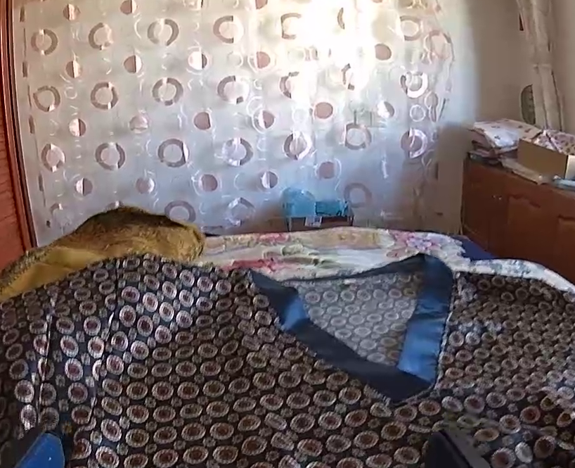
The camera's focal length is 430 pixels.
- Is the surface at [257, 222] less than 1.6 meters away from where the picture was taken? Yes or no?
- No
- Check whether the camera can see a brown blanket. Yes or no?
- Yes
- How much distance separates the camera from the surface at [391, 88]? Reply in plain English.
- The surface at [391, 88] sits 2.18 meters from the camera.
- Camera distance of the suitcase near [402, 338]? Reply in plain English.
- I can't tell, because I don't see any suitcase.
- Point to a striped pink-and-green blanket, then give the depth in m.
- This photo doesn't show any striped pink-and-green blanket.
